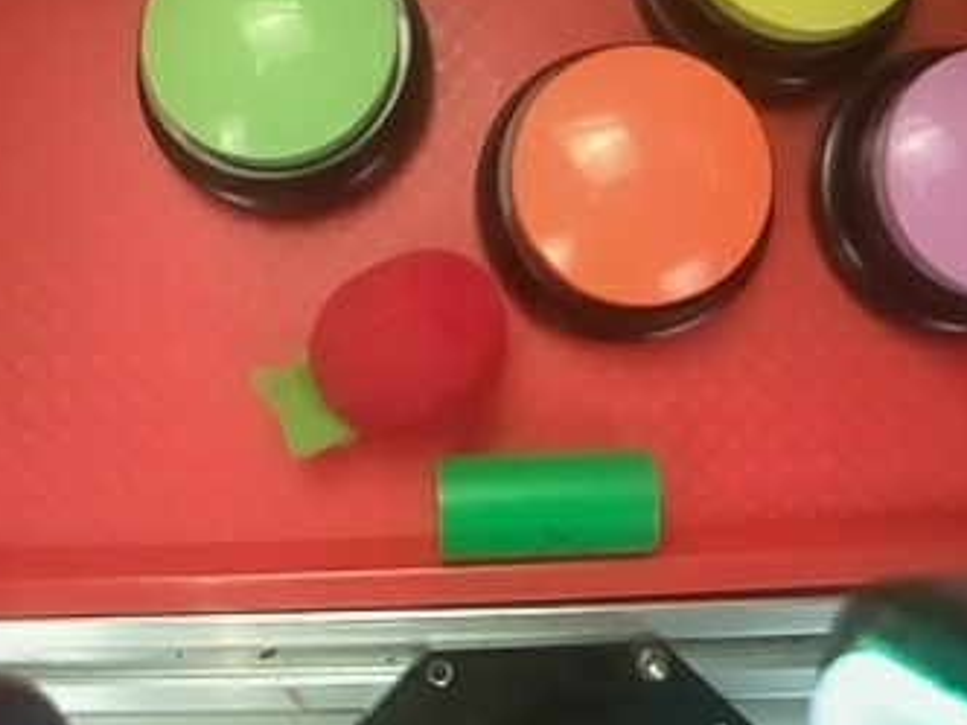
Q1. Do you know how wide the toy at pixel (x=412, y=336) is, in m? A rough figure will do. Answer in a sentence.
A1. A grasp on the toy at pixel (x=412, y=336) requires a jaw opening of about 0.04m.

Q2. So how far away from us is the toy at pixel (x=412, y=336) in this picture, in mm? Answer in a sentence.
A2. The toy at pixel (x=412, y=336) is at a depth of 248mm.

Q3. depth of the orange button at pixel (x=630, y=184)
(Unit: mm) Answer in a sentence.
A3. The estimated depth of the orange button at pixel (x=630, y=184) from the camera is 254mm.

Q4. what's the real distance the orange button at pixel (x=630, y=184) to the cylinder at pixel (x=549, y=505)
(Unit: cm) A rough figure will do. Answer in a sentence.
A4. The distance of the orange button at pixel (x=630, y=184) from the cylinder at pixel (x=549, y=505) is about 9cm.

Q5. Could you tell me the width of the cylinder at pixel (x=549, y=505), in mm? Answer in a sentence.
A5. The physical width of the cylinder at pixel (x=549, y=505) comes out to 29mm.

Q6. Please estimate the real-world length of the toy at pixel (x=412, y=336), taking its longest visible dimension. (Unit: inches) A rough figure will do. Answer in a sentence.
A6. At full length, the toy at pixel (x=412, y=336) measures close to 3in.

